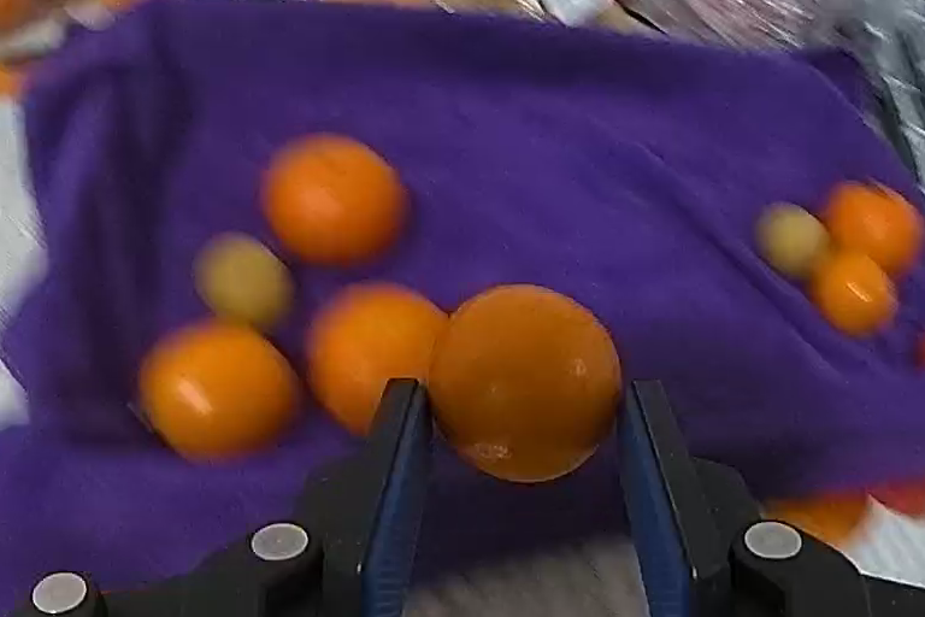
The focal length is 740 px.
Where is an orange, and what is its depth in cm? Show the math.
Pixel: (524, 378)
Edge pixels: (501, 478), (548, 289)
Apparent size = sqrt((548 - 501)^2 + (478 - 289)^2) = 195 px
Real size ≈ 3.1 cm
Depth = focal length * real size / apparent size = 740 * 3.1 / 195 = 11.8 cm
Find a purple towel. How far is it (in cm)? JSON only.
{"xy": [597, 166], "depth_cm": 30.2}
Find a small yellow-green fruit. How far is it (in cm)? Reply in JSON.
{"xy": [243, 281], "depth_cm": 19.1}
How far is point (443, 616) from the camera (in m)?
0.160
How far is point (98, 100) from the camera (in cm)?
20.6
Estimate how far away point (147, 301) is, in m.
0.194
